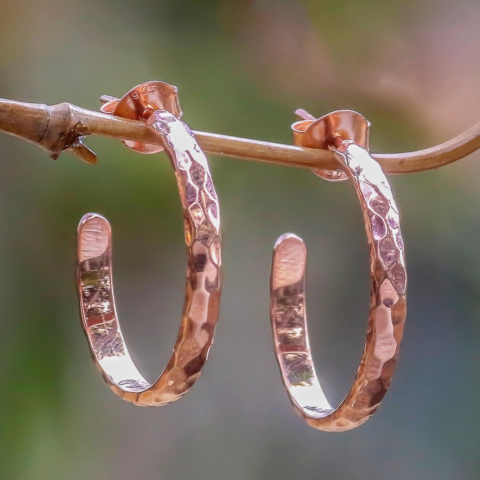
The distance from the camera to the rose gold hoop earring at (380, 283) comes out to 57mm.
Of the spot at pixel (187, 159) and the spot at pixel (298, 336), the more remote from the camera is the spot at pixel (298, 336).
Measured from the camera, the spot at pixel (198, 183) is 55mm away.
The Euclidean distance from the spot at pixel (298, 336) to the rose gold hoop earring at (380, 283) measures 23mm.
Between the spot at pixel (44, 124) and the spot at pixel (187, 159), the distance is 11mm.
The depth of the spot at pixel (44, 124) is 58mm.
